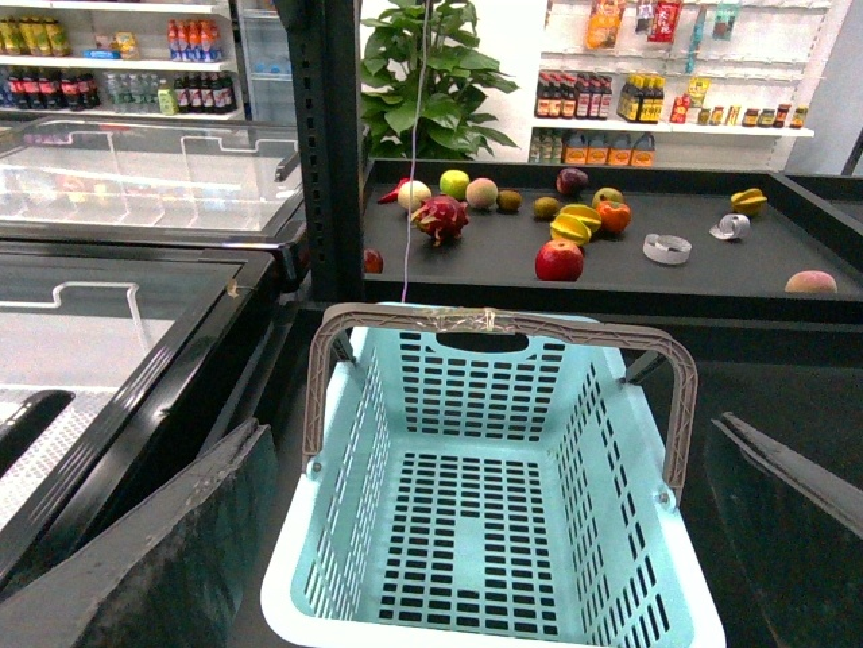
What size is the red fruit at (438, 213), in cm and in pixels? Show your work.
Physical span: about 11.4 cm
Edge pixels: (426, 200), (460, 235)
Span in the image = sqrt((460 - 426)^2 + (235 - 200)^2) = 49 px
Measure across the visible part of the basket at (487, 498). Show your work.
Physical span: about 29.1 cm
Edge pixels: (301, 475), (684, 475)
Span in the image = 684 - 301 = 383 px
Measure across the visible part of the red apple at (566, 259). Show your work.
Physical span: about 9.5 cm
Edge pixels: (536, 259), (583, 259)
Span in the image = 583 - 536 = 47 px
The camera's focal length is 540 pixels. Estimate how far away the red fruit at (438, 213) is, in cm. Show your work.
Distance from the camera = focal length * physical span / span in the image = 540 * 11.4 / 49 = 125.6 cm
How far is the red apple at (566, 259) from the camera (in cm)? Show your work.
Distance from the camera = focal length * physical span / span in the image = 540 * 9.5 / 47 = 109.1 cm
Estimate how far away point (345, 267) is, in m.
0.934
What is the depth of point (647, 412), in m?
0.482
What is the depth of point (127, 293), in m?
0.859
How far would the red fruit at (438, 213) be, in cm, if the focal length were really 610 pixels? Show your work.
Distance from the camera = focal length * physical span / span in the image = 610 * 11.4 / 49 = 141.9 cm
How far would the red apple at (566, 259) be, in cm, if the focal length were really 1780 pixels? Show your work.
Distance from the camera = focal length * physical span / span in the image = 1780 * 9.5 / 47 = 359.8 cm
